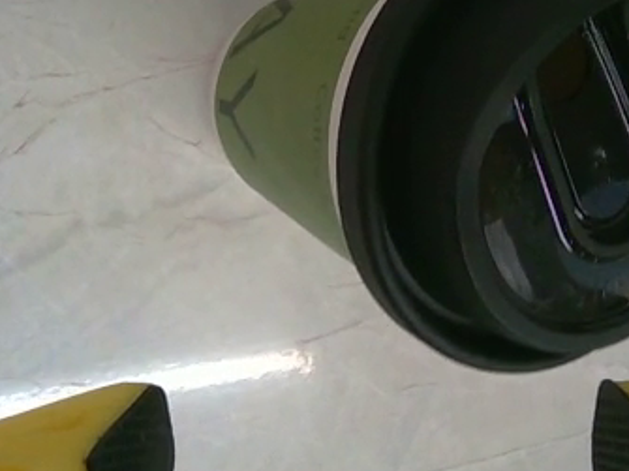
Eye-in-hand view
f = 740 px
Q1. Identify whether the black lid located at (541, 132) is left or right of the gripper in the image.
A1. right

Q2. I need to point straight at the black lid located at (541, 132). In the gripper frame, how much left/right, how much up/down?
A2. right by 1.0in, up by 0.8in

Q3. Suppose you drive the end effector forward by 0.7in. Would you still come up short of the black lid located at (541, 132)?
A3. yes

